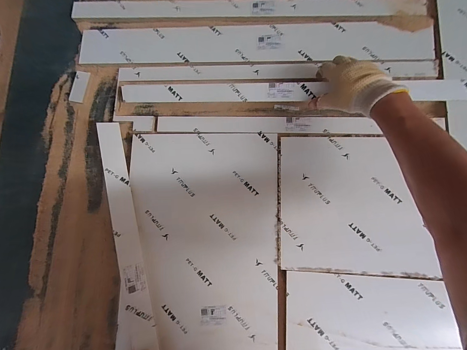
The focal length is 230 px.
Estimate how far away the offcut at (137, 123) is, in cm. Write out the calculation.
Edge pixels: (113, 121), (154, 121)
True size ≈ 10.5 cm
Size in the image = 154 - 113 = 41 px
Depth = focal length * true size / size in the image = 230 * 10.5 / 41 = 58.9 cm
